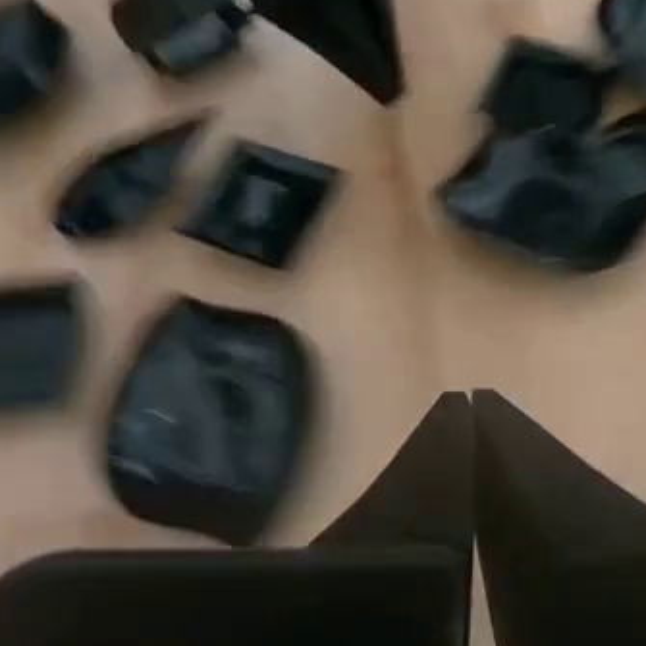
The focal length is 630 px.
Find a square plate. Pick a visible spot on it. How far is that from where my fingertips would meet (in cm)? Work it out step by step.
Where the fingertips would meet: pixel (471, 417), depth ≈ 10.9 cm
Square plate: pixel (269, 191), depth ≈ 31.1 cm
Forward = object depth - fingertip depth = 31.1 - 10.9 = 20.2 cm
Right of the fingertips ≈ -8.1 cm
Down from the fingertips ≈ -7.7 cm
Distance = √(forward² + right² + down²) = √(20.2² + (-8.1)² + (-7.7)²) = 23.1 cm
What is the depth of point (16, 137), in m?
0.346
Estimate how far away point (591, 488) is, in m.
0.070
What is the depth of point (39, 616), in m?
0.036
